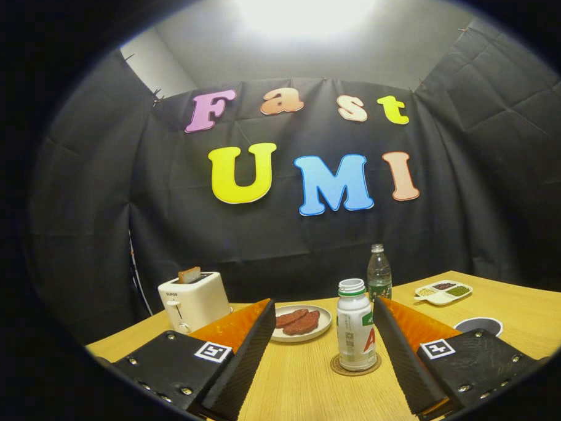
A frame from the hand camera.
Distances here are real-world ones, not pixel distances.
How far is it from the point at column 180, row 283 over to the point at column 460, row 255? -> Approximately 1.270m.
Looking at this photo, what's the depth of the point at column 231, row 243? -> I'd estimate 0.854m.
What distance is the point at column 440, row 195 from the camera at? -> That's 0.849m.
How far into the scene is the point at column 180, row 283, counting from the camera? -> It's roughly 0.461m from the lens.
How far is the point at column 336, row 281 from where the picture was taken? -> The point at column 336, row 281 sits about 0.823m away.
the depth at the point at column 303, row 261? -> 0.842m from the camera.
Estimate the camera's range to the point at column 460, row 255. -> 0.742m, roughly.
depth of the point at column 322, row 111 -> Depth: 0.993m.
